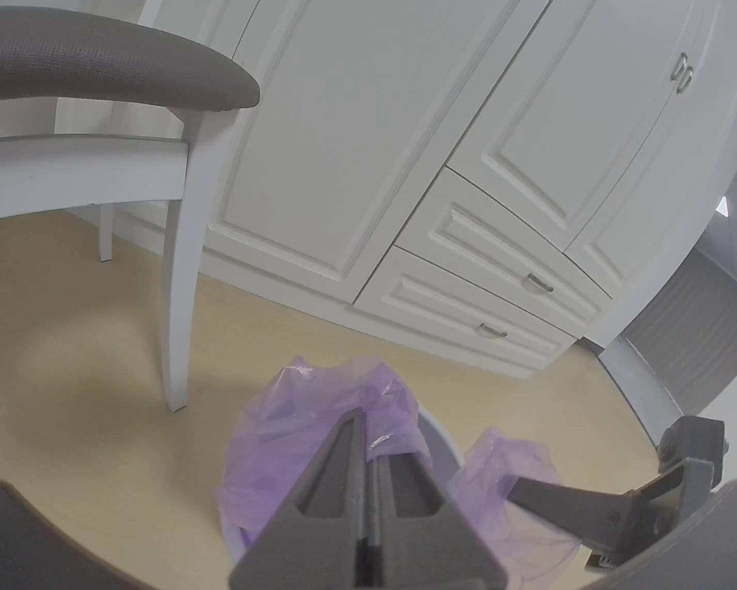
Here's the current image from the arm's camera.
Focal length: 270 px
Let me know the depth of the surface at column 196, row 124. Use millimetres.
128
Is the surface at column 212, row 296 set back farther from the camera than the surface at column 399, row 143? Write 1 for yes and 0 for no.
1
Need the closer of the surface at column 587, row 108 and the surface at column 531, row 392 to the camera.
surface at column 587, row 108
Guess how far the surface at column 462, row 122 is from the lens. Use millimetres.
385
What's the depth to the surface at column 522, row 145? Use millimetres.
409
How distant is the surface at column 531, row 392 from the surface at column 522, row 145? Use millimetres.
880
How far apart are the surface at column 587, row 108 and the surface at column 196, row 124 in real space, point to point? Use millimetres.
637
